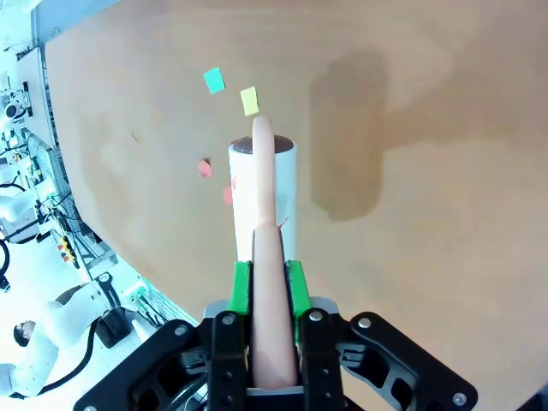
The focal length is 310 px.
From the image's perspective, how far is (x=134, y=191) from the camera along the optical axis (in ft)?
1.746

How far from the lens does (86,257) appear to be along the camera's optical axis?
79.40 inches

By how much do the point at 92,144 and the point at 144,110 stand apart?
284mm

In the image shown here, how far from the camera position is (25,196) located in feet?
4.805

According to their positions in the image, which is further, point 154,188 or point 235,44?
point 154,188

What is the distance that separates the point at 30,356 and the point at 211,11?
103.8 cm

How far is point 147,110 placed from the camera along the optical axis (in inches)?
15.90

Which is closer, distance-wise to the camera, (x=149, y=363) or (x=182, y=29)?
(x=149, y=363)

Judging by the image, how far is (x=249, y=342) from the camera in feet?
0.354

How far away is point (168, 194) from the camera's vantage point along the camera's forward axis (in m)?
0.455

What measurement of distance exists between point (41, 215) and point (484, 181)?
2.838 meters

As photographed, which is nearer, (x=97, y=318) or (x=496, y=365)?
(x=496, y=365)

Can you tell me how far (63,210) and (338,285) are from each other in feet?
6.293

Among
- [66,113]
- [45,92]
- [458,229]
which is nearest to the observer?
[458,229]

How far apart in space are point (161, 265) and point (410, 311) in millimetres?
480

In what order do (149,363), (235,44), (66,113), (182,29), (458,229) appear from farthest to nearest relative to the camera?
(66,113), (182,29), (235,44), (458,229), (149,363)

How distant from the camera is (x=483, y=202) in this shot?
0.623 ft

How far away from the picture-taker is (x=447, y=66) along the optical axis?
0.557ft

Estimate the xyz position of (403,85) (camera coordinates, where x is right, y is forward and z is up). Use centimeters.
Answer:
(9.2, 19.5, 9.0)

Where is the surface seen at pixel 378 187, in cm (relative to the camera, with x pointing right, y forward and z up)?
(8.5, 24.1, 2.0)

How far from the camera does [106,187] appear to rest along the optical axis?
2.063 ft

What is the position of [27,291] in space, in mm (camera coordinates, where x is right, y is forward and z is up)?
(-3040, 2869, -982)

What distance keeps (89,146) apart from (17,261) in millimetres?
3915
